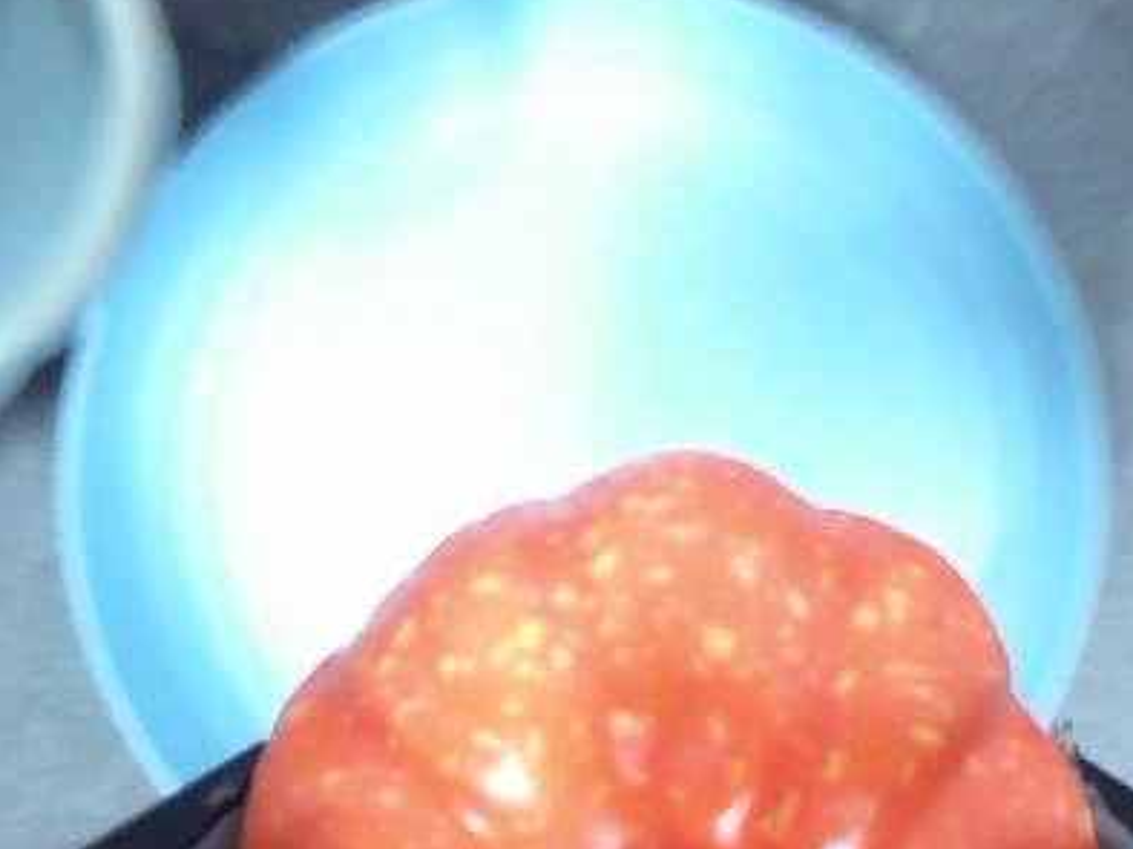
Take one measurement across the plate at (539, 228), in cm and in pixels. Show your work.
Real size ≈ 19.5 cm
Opposite edges: (64, 401), (1078, 318)
Size in pixels = √((1078 − 64)² + (401 − 318)²) = 1017 px
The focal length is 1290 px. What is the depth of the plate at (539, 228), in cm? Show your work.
Distance = focal length × real size / size in pixels = 1290 × 19.5 / 1017 = 24.7 cm
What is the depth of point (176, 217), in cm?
24.3
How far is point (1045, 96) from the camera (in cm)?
27.7
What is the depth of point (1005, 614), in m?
0.28
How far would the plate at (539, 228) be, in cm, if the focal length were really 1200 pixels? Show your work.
Distance = focal length × real size / size in pixels = 1200 × 19.5 / 1017 = 23.0 cm
